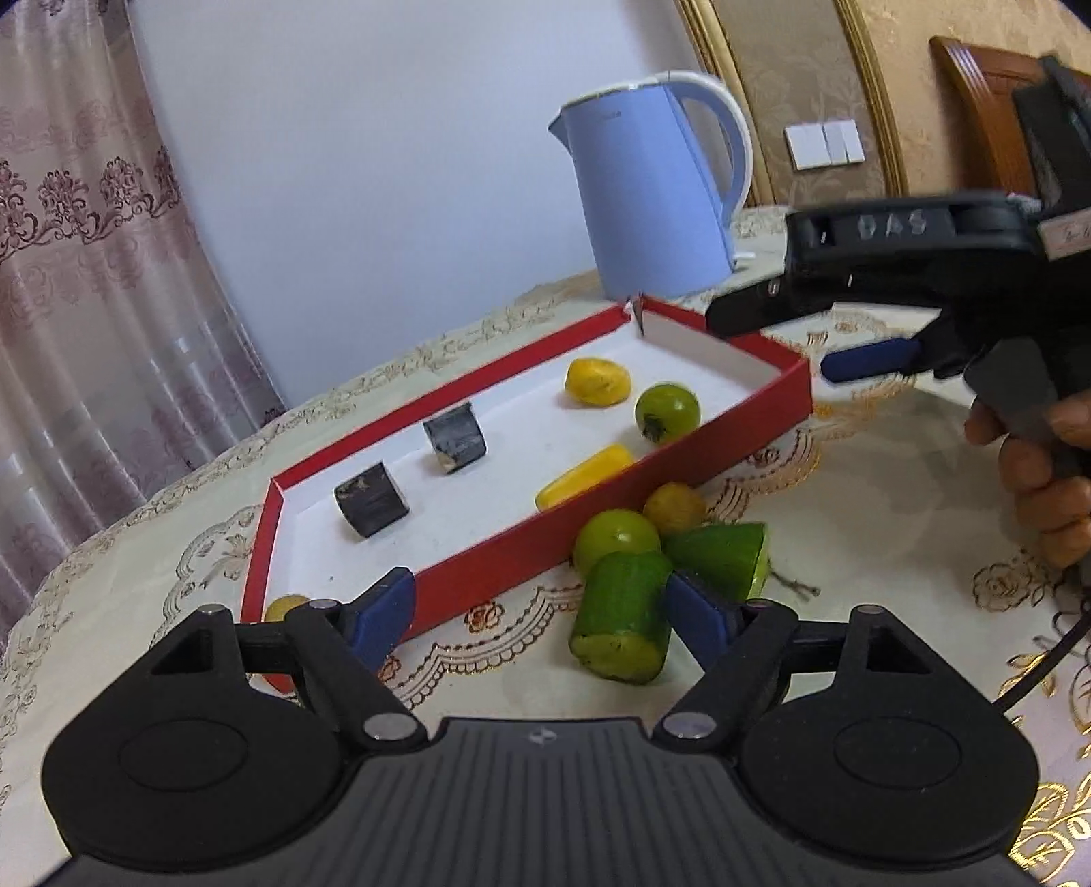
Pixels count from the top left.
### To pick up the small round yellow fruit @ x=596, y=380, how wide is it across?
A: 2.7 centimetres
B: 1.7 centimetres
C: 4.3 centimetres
C

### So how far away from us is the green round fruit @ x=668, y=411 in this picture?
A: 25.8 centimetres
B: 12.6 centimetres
A

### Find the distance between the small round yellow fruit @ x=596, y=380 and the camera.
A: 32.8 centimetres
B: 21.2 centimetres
A

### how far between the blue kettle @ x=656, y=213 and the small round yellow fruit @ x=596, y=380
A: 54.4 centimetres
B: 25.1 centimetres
B

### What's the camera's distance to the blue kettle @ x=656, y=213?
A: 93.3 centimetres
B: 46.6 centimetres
B

